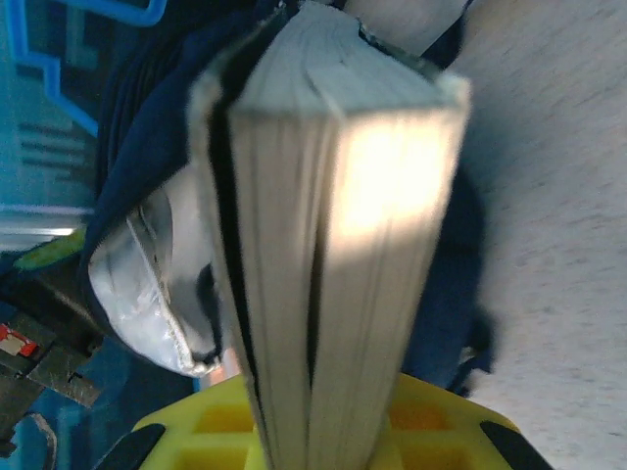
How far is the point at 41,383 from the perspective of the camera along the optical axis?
18.7 centimetres

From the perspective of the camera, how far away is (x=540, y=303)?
228mm

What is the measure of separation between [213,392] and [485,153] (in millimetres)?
246

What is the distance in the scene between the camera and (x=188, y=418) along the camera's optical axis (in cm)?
6.5

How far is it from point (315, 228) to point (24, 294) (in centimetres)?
22.1

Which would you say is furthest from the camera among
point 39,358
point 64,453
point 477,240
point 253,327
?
point 64,453

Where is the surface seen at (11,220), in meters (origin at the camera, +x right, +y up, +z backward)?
(-0.605, 0.036, -0.756)

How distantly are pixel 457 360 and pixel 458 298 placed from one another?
0.043 metres

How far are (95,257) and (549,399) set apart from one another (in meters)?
0.272

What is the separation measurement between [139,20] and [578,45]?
1.522ft

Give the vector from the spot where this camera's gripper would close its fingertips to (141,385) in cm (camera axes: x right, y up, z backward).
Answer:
(-36.2, -27.0, -69.8)

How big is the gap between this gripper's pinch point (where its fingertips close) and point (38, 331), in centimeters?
16.5

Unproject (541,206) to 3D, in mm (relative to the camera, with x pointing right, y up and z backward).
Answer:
(136, 20, -229)

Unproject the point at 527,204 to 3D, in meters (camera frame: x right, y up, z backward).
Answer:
(0.131, 0.022, -0.235)

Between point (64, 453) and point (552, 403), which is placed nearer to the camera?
point (552, 403)

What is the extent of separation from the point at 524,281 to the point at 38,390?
0.932 ft

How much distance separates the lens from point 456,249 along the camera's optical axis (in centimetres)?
26.5

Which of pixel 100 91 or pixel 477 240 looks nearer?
pixel 477 240

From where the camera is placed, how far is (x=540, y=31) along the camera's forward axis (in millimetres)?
230

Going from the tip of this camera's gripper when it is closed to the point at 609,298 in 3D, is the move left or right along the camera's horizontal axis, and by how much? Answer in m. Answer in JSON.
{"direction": "right", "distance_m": 0.153}

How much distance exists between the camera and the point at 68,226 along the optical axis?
81.3cm

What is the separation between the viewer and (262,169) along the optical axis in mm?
46

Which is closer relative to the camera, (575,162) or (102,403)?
(575,162)

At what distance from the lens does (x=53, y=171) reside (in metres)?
0.663

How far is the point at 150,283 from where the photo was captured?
0.732 feet

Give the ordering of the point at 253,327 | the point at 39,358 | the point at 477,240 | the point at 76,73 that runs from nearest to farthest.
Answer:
the point at 253,327, the point at 39,358, the point at 477,240, the point at 76,73

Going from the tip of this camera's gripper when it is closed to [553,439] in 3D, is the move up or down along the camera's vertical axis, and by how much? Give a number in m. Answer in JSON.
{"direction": "down", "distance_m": 0.082}
